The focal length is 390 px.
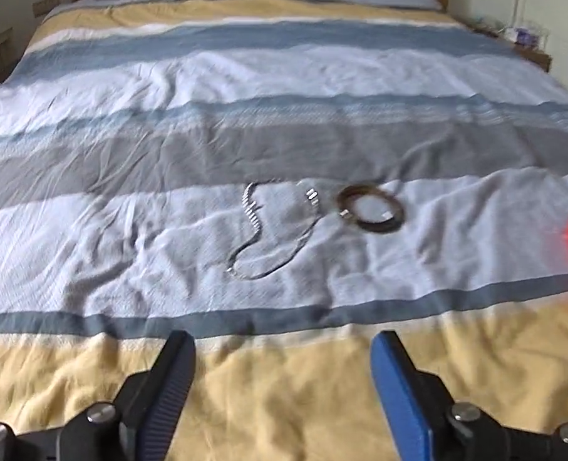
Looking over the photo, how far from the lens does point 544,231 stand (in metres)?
0.395

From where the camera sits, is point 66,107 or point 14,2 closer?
point 66,107

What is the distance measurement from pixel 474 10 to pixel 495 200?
186.9 cm

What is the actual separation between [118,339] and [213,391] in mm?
99

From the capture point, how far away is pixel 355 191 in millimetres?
454

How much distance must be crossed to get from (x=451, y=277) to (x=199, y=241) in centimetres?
25.8

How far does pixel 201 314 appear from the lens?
0.326 metres

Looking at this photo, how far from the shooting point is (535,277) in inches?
13.62

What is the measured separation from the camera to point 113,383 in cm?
26.7

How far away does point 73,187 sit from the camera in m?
0.461

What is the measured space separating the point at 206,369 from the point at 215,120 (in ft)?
1.370

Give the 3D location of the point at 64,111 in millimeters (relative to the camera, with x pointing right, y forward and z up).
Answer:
(-451, 671, 246)

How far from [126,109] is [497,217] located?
2.071 ft

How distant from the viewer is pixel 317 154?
51.2cm

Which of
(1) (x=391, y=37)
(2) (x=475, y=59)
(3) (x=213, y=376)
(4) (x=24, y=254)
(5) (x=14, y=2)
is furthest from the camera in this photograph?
(5) (x=14, y=2)

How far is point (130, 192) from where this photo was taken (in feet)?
1.494

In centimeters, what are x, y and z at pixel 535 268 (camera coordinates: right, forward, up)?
(27.5, 35.5, -4.1)

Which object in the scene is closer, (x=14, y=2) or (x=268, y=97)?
(x=268, y=97)

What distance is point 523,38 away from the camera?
1.494 meters

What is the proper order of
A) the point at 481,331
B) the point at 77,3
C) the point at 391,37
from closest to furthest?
the point at 481,331 < the point at 391,37 < the point at 77,3

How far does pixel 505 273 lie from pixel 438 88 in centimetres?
47.9

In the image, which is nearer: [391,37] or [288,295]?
[288,295]

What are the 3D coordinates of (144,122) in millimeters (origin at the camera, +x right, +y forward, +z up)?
(-233, 600, 181)
